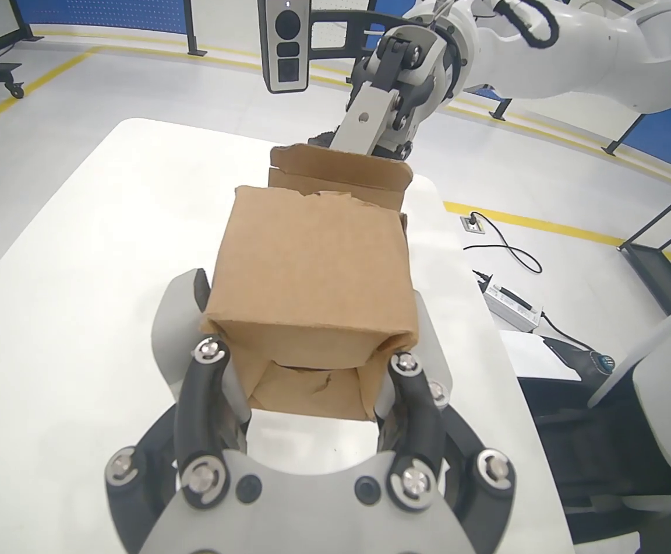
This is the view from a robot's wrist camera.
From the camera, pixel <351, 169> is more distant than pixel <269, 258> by 4.4 centimeters.
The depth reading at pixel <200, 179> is 41.0 centimeters.
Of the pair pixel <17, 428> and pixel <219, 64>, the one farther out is pixel <219, 64>.
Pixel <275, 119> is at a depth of 190.1 centimeters.
